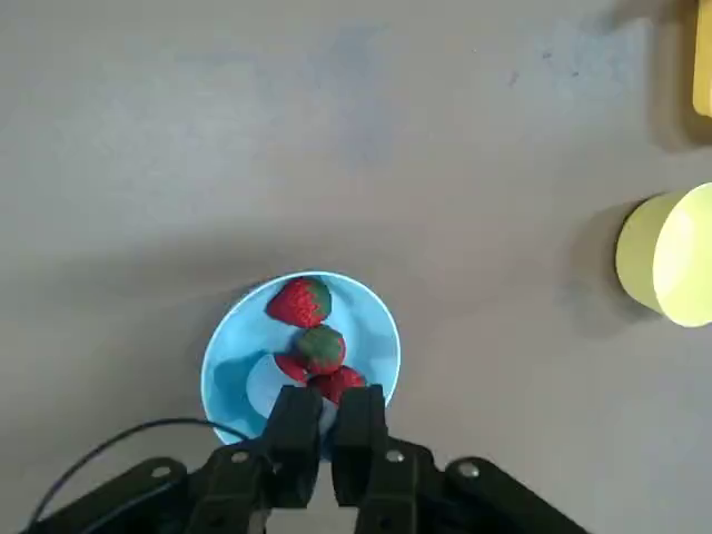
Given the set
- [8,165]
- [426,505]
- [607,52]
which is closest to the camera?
[426,505]

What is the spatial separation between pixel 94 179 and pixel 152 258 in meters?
0.054

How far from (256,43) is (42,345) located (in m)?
0.217

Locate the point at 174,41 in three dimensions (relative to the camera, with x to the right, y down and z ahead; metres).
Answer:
(-0.106, -0.131, 0.244)

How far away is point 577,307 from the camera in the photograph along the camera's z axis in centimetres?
37.3

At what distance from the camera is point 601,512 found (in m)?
0.427

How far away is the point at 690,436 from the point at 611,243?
25.1 cm

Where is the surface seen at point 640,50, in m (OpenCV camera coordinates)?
(0.232, -0.183, 0.352)

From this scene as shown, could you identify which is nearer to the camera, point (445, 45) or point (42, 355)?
point (42, 355)

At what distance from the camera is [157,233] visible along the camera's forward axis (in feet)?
0.842

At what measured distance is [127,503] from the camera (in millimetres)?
87

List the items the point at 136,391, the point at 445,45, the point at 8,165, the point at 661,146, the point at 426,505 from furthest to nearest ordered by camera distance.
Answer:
the point at 661,146
the point at 445,45
the point at 136,391
the point at 8,165
the point at 426,505

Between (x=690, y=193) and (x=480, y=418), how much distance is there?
24.3 centimetres

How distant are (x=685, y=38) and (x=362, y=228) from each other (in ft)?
1.086

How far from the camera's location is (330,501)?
1.066 ft

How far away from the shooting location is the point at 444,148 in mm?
309

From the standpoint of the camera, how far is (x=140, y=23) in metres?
0.237

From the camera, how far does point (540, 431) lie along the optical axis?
0.382 m

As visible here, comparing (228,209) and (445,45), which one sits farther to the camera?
(445,45)

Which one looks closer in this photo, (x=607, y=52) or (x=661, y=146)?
(x=607, y=52)

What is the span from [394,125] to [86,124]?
0.185 meters

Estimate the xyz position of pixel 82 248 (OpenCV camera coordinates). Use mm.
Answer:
(-159, -13, 245)

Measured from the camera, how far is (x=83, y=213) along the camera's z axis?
0.243 meters
